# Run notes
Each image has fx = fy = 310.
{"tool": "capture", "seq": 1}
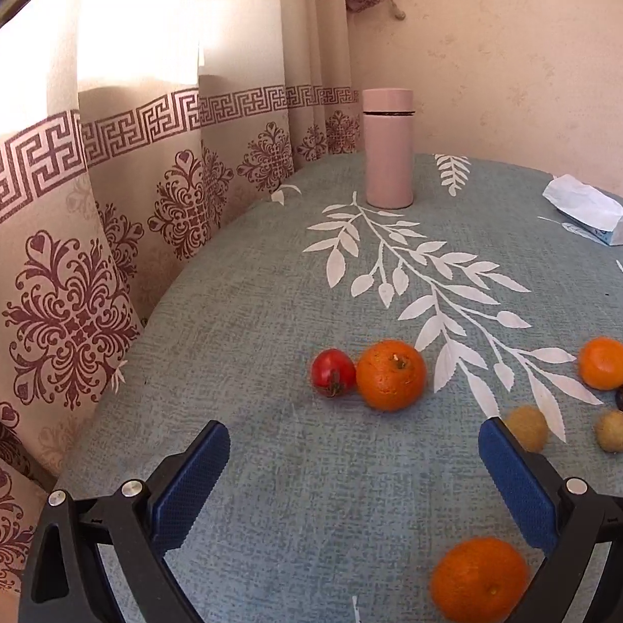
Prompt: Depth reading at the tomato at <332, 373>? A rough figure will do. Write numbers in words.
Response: one hundred sixty-five millimetres

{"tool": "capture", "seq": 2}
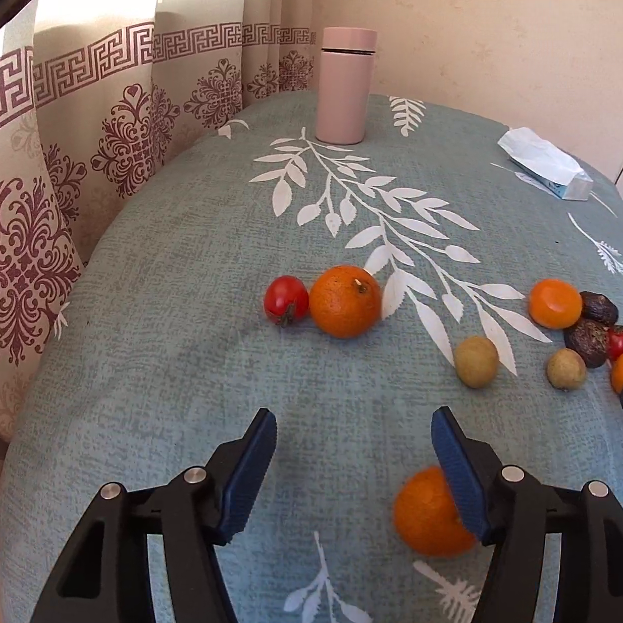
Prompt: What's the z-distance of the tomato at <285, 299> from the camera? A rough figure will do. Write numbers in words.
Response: one hundred fifty-six millimetres

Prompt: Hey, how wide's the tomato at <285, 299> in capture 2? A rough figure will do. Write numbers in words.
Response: twenty-four millimetres

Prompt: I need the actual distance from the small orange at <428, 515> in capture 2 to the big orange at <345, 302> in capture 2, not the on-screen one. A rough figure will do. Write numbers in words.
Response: one hundred three millimetres

